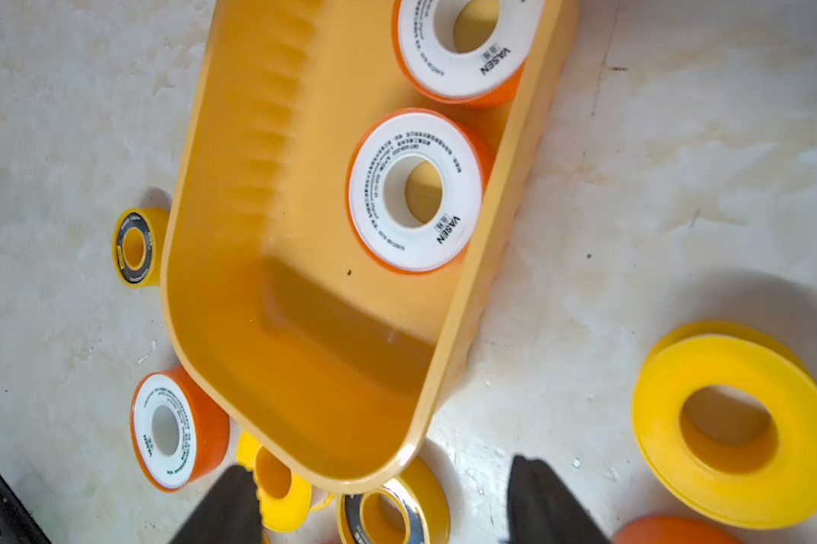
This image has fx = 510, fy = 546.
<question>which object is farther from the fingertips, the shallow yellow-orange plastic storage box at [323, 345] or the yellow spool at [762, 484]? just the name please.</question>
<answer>the shallow yellow-orange plastic storage box</answer>
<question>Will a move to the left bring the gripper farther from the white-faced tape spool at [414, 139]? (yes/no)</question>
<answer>yes</answer>
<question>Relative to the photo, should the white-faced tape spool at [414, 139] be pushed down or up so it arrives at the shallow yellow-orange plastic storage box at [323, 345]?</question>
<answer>down</answer>
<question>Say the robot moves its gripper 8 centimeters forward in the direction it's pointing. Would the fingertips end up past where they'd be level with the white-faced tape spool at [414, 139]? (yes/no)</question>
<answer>no</answer>
